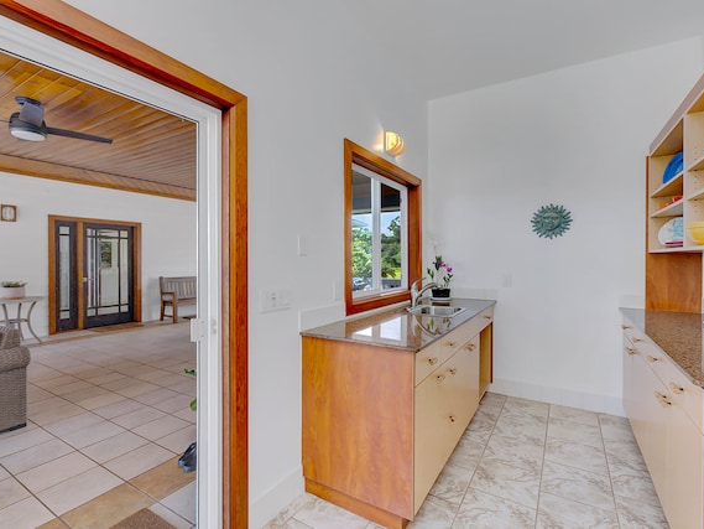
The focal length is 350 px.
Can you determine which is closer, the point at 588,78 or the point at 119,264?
the point at 588,78

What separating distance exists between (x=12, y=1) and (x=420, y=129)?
121 inches

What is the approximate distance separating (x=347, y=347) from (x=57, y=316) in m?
3.91

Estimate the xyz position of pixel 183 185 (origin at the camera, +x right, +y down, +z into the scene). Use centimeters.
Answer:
(-93, -44, 195)

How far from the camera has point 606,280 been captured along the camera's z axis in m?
2.88

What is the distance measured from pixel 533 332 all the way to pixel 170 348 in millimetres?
4341

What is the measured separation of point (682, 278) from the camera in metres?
2.58

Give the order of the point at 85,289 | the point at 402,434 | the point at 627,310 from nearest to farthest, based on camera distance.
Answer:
1. the point at 402,434
2. the point at 627,310
3. the point at 85,289

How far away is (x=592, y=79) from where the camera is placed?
115 inches

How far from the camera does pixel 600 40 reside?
2.63 meters

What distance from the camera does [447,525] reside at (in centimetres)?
167

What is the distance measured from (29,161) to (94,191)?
5.00 ft

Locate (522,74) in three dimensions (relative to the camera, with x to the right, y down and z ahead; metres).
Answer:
(1.55, -1.71, 3.13)

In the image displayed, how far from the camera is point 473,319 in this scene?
251 centimetres

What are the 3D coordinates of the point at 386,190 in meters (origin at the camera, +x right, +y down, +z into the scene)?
(0.34, -0.71, 3.34)

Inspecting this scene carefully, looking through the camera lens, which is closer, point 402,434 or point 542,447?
point 402,434

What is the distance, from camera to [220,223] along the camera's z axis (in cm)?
154

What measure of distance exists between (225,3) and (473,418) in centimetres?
310

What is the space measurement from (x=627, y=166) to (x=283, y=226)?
284 centimetres

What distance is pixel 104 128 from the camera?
276 centimetres

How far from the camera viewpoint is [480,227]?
3.38m

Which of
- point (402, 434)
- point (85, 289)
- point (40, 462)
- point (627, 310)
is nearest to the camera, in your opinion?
point (402, 434)

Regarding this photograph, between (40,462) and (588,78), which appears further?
(588,78)
